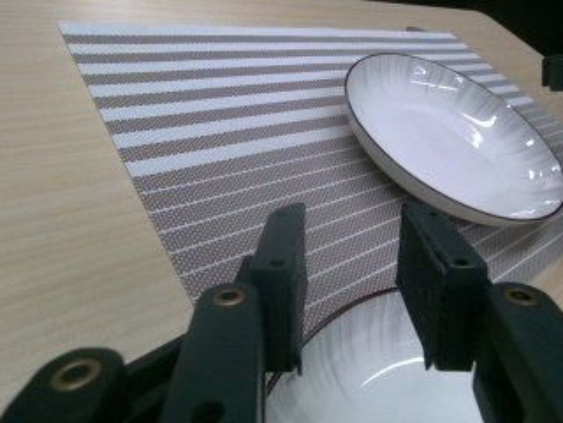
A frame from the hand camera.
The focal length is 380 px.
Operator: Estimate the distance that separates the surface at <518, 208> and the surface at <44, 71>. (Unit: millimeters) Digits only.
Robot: 320
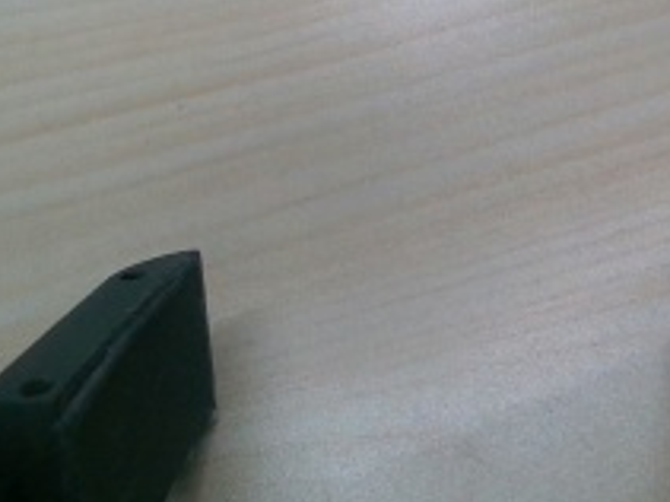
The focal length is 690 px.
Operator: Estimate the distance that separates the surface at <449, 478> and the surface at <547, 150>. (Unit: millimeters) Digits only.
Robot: 61
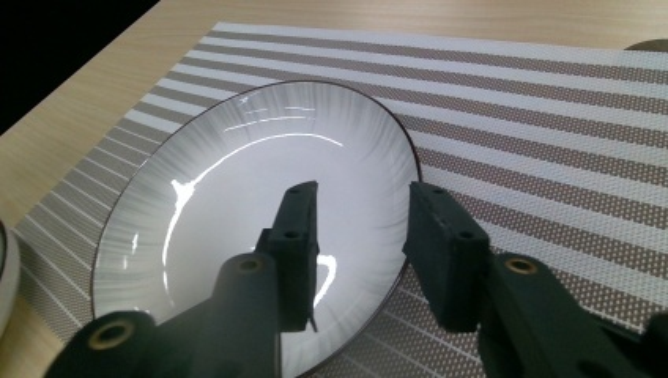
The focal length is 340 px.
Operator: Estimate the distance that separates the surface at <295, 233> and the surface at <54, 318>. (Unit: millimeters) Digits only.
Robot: 223
